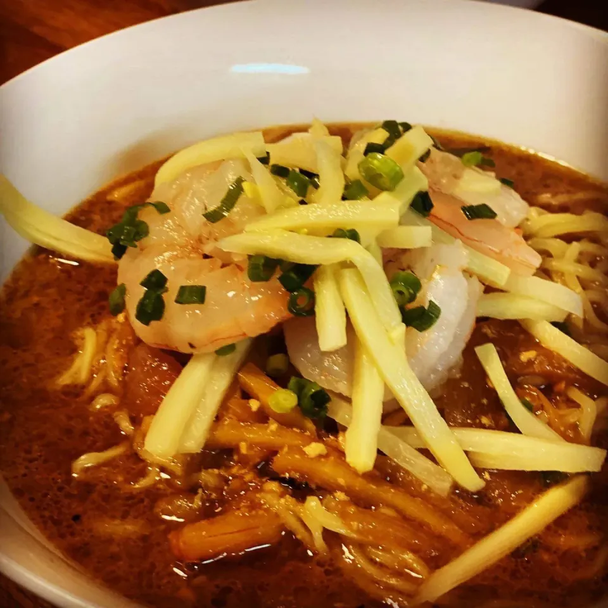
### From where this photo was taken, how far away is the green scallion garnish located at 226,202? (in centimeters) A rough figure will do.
22 cm

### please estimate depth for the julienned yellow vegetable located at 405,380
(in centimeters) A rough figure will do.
20 cm

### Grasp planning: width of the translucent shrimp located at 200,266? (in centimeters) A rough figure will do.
4 cm

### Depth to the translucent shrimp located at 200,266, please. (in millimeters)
214 mm

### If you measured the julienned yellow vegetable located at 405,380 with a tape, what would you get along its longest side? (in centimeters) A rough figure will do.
5 cm

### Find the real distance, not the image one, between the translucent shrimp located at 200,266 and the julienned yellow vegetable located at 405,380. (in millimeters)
50 mm

